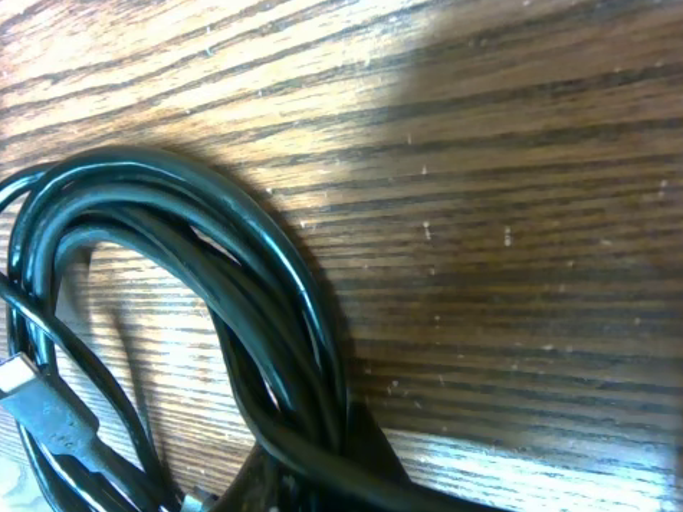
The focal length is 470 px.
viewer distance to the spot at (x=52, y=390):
4.7 inches
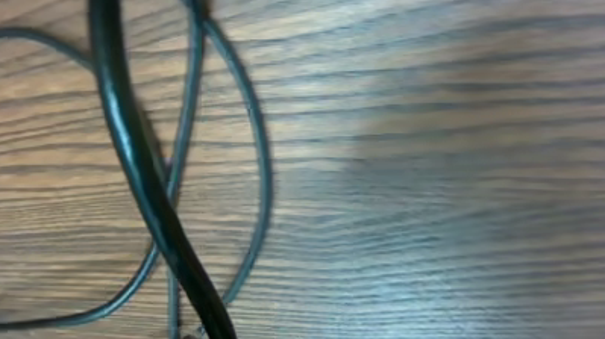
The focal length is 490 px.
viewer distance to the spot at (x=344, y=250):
7.4 inches
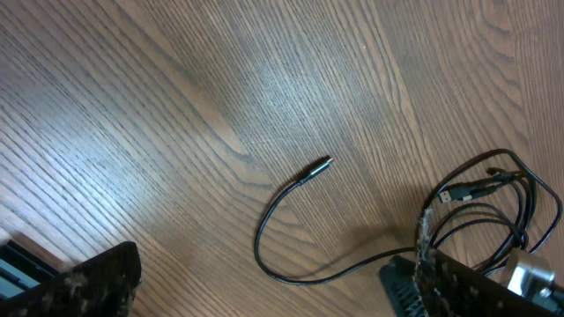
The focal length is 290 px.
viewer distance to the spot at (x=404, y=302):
10.4 inches
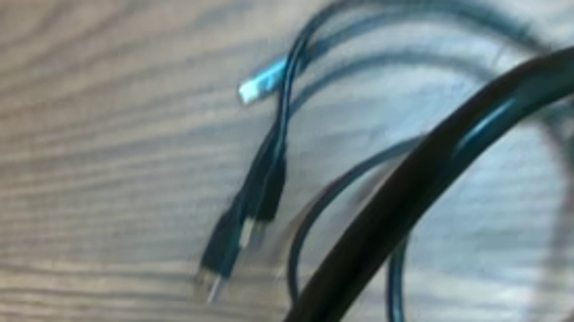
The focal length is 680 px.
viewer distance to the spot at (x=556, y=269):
11.5 inches
